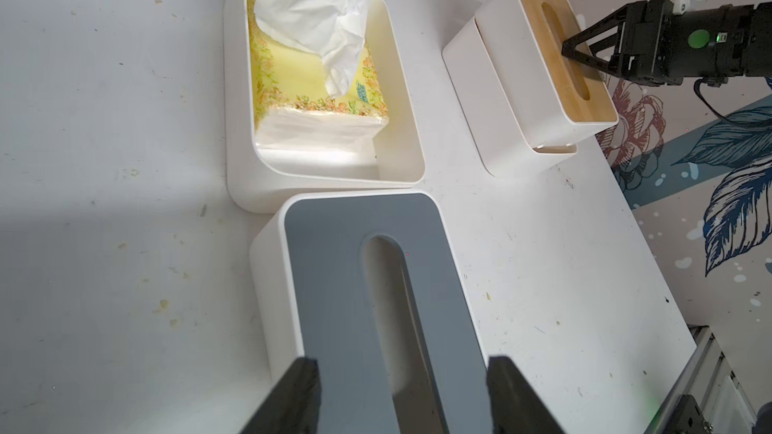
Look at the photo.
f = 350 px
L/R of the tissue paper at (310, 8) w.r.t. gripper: left
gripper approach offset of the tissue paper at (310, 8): 21 cm
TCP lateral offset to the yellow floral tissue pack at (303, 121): 7 cm to the left
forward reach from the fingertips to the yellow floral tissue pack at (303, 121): 16 cm
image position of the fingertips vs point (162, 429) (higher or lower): higher
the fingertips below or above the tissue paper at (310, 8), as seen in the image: below
